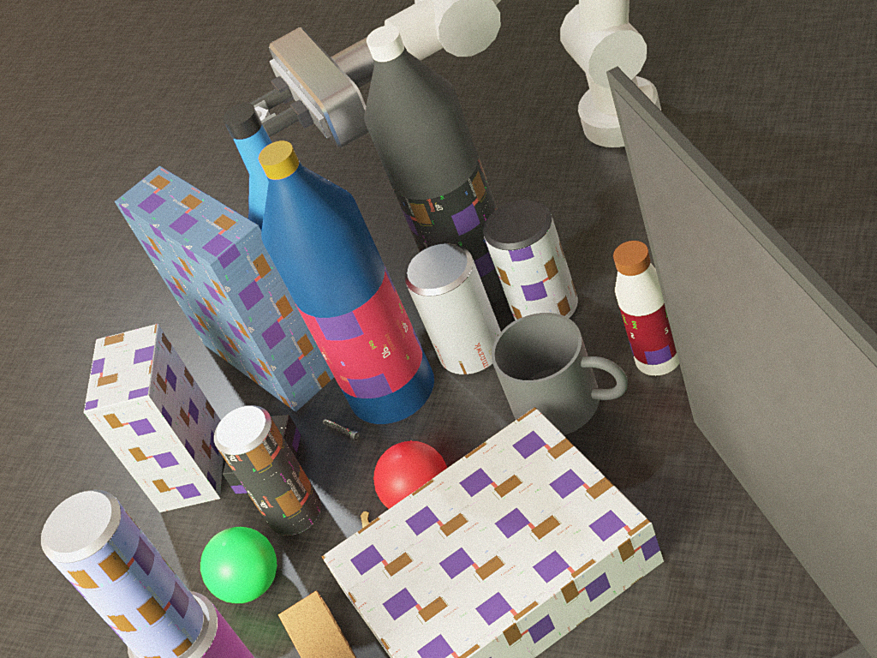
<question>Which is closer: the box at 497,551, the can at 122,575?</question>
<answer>can</answer>
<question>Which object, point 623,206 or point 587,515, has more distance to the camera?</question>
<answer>point 623,206</answer>
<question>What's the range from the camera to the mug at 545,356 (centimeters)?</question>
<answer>128.0</answer>
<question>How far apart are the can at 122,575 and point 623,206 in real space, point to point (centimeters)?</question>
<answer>75.2</answer>
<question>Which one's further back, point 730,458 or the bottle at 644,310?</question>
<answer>bottle at 644,310</answer>
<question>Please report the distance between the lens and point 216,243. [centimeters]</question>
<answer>122.4</answer>
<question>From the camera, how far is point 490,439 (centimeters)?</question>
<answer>118.4</answer>
